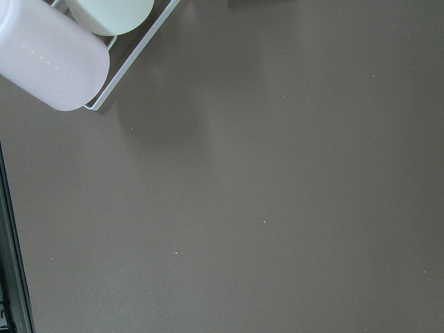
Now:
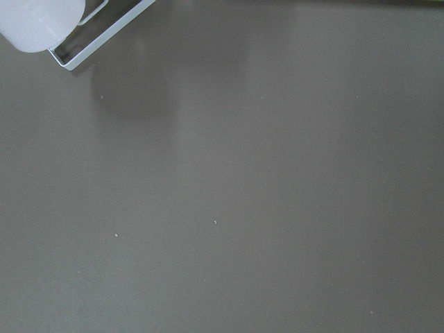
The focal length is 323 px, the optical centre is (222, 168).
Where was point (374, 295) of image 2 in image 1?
[425, 256]
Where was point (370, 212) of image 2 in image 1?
[408, 182]
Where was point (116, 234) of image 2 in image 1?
[175, 252]
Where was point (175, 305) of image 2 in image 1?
[244, 303]
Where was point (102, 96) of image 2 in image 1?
[132, 128]
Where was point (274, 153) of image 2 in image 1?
[306, 147]
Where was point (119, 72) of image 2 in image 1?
[143, 102]
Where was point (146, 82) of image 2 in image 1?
[170, 106]
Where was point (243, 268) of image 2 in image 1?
[299, 258]
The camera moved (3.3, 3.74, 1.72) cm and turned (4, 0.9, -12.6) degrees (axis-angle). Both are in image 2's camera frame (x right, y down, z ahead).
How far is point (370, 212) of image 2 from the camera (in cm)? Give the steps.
In image 1: (408, 182)
Lens distortion: small
Corrected for the turn = (408, 182) rotated by (-4, -0.9, 12.6) degrees = (393, 244)
Shift in y = 244 − 212 = 32 px
Pixels from centre = 244 − 168 = 76 px
Depth = (focal length × move down − pixels from centre × move ahead) ÷ shift = (323 × 3.74 − 76 × 1.72) ÷ 32 = (1208.02 − 130.72) ÷ 32 = 1077.3 ÷ 32 = 33.7 cm
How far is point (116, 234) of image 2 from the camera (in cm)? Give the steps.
In image 1: (175, 252)
Lens distortion: small
Corrected for the turn = (175, 252) rotated by (-4, -0.9, 12.6) degrees = (149, 263)
Shift in x = 149 − 116 = 33 px
Pixels from centre = 149 − 222 = -73 px
Depth = (focal length × move right − pixels from centre × move ahead) ÷ shift = (323 × 3.3 − (-73) × 1.72) ÷ 33 = (1065.9 − (-125.56)) ÷ 33 = 1191.46 ÷ 33 = 36.1 cm
